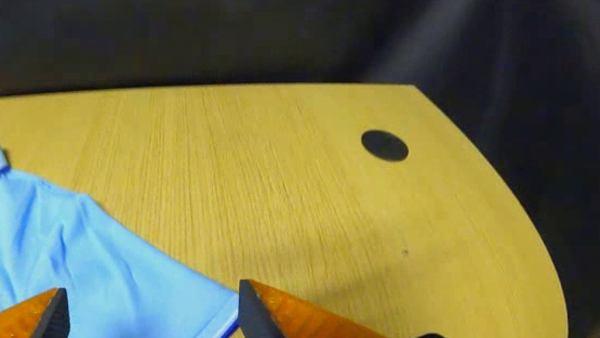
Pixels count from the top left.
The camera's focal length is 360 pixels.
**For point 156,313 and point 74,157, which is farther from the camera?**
point 74,157

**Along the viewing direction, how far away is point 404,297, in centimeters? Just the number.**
23.3

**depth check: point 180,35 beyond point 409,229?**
Yes

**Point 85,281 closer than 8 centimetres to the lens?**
No

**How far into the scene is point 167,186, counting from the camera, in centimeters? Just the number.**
26.4

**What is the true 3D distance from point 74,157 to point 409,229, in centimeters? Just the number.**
30.7

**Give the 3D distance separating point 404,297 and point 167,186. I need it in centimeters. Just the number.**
21.3

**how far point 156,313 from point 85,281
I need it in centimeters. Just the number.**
5.4

